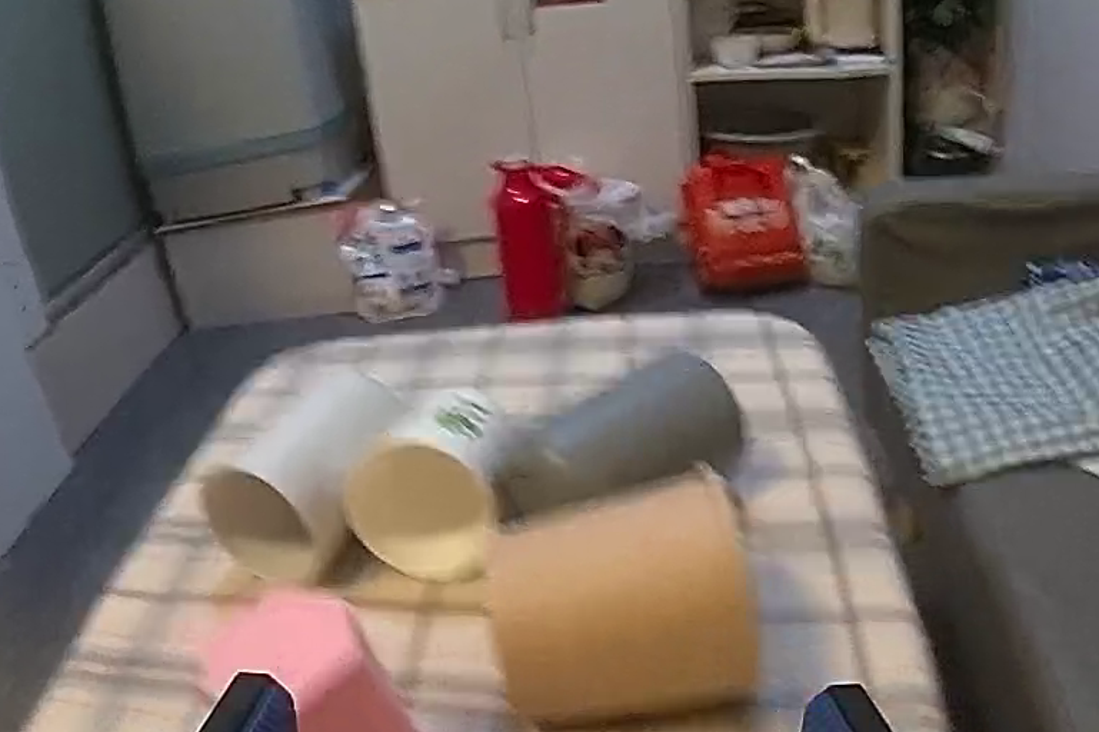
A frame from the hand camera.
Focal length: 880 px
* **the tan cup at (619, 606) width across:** 88 mm.
